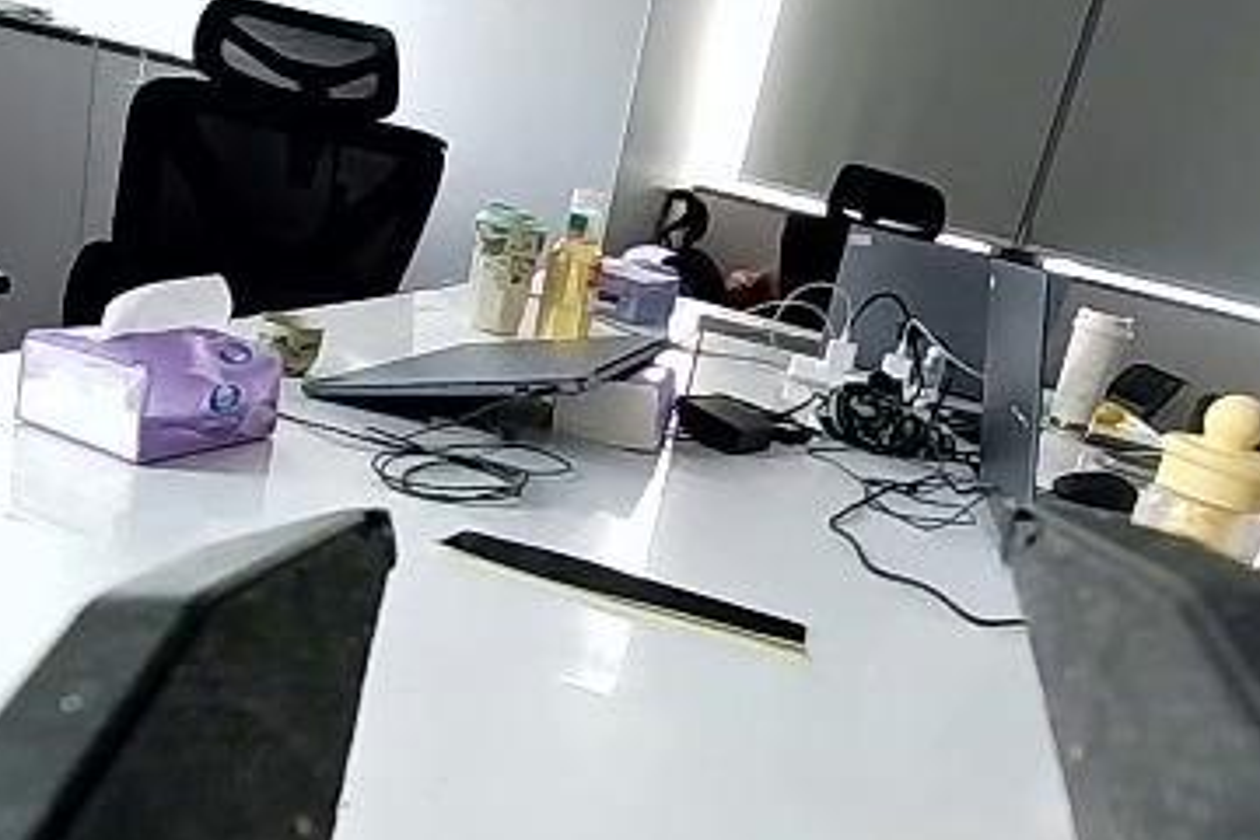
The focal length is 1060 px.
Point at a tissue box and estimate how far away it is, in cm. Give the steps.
Pixel: (176, 393)
Edge pixels: (150, 334), (150, 460)
Apparent span = 460 − 334 = 126 px
Actual span ≈ 7.8 cm
Distance = focal length × actual span / apparent span = 1060 × 7.8 / 126 = 65.6 cm
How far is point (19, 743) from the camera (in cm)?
6.1
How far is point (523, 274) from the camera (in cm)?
122.0
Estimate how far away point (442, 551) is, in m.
0.607
